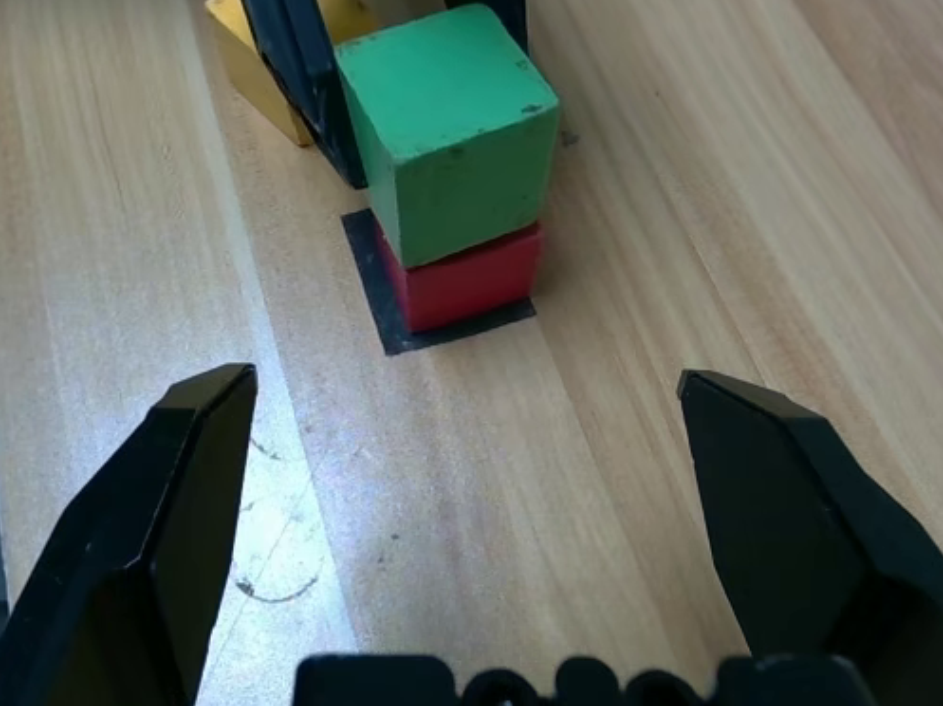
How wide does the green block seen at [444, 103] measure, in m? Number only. 0.048
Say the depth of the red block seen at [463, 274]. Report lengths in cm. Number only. 21.5
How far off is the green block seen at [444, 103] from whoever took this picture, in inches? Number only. 6.8
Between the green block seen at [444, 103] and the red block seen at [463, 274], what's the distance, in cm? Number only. 5.6
